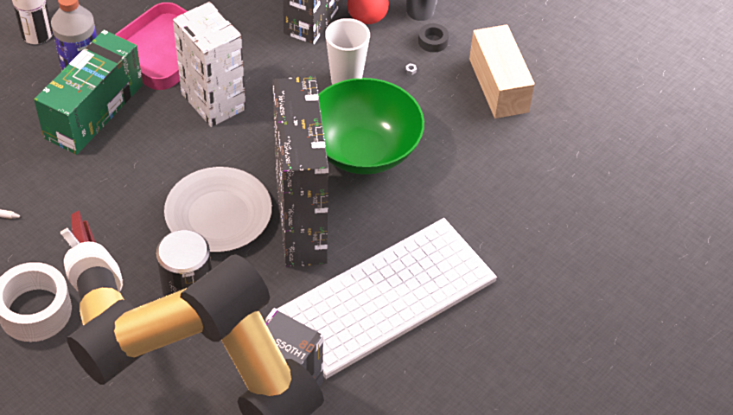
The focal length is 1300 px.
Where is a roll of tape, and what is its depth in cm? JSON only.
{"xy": [433, 31], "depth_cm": 222.2}
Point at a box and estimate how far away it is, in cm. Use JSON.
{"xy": [210, 63], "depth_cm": 197.6}
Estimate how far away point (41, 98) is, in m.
1.985
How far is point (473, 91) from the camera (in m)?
2.152
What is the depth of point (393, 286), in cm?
188.7
